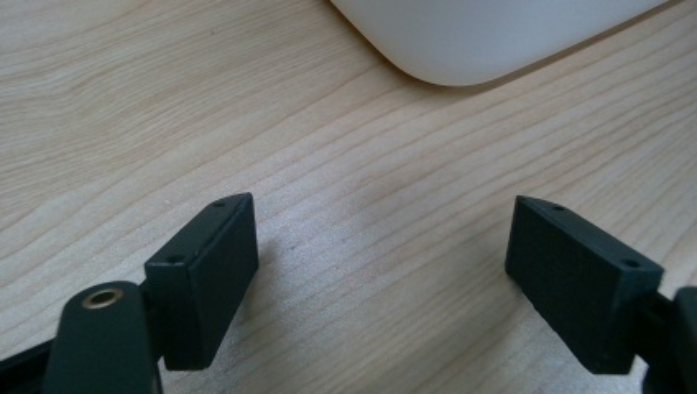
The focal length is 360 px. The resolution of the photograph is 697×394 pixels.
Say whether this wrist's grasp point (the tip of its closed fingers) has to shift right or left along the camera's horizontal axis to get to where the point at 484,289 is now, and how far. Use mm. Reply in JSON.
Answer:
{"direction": "right", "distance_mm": 29}

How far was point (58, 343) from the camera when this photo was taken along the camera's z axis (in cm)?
5.1

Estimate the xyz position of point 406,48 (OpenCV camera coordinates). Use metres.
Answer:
(0.020, -0.051, 0.123)

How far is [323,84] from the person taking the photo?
139 mm

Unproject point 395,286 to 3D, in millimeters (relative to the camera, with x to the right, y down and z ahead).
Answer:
(13, 26, 103)

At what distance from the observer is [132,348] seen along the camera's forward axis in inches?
1.99

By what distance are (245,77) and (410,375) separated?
0.119 meters

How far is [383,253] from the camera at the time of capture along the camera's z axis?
0.107 metres

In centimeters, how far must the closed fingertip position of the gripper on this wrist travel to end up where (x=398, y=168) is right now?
2.1

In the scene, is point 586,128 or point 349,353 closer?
point 349,353

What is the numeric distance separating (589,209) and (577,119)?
0.127 ft

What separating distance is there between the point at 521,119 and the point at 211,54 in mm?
126

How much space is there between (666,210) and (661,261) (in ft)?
0.064

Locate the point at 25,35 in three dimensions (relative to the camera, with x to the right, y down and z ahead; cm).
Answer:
(-13.7, -6.9, 15.1)

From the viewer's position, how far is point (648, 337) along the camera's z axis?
0.055 metres

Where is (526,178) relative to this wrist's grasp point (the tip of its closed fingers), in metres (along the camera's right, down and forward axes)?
(0.051, -0.014, 0.007)

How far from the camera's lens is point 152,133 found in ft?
0.416

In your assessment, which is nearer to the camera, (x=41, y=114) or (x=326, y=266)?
(x=326, y=266)

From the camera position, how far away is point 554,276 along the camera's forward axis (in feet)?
0.229

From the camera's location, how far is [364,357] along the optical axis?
0.094 m

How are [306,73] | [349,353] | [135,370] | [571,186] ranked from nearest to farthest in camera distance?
[135,370] → [349,353] → [571,186] → [306,73]

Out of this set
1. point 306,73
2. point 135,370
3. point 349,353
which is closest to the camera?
point 135,370

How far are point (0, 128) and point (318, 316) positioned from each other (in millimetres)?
132

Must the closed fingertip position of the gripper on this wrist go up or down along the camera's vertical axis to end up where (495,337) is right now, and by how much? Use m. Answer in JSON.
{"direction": "down", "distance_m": 0.031}

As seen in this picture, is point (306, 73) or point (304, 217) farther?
point (306, 73)

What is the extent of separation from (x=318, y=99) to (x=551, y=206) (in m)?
0.089

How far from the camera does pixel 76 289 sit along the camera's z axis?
3.94 inches
